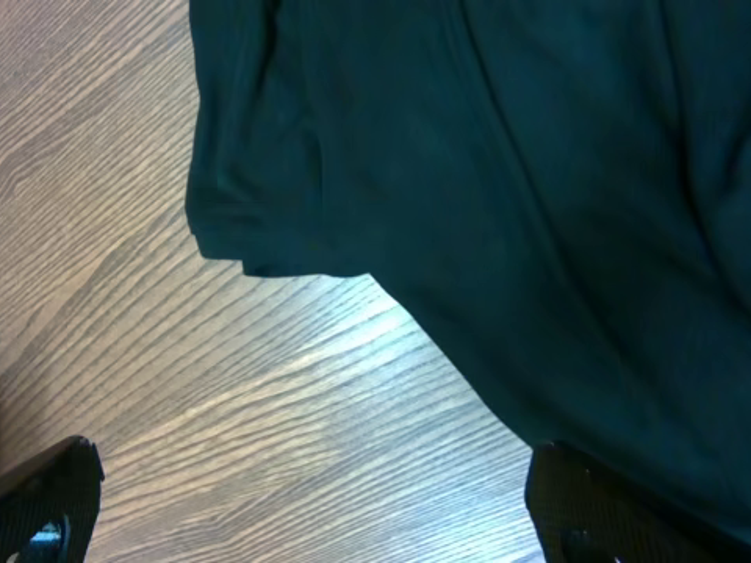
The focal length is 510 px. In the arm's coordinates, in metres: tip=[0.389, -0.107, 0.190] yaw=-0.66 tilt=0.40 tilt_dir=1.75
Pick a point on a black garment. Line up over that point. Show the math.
Black garment: at (538, 157)
Spot straight below the gripper: (418, 291)
Error right in the image ≈ 0.054 m
Error up in the image ≈ 0.069 m
Image right, in the arm's axes = (cos(yaw), sin(yaw)) = (cos(-0.66), sin(-0.66)) = (0.790, -0.613)
Image up, in the arm's axes = (-sin(yaw), cos(yaw)) = (0.613, 0.790)
Move = error right · image right + error up · image up = 0.054 · (0.790, -0.613) + 0.069 · (0.613, 0.790) = (0.085, 0.021) m
New position = tip + move = (0.389, -0.107) + (0.085, 0.021) = (0.474, -0.086) m
Length of the move = √(0.085² + 0.021²) = 0.088 m
Lined up before moving (within 0.02 m)? 0.088 ≥ 0.02, so no
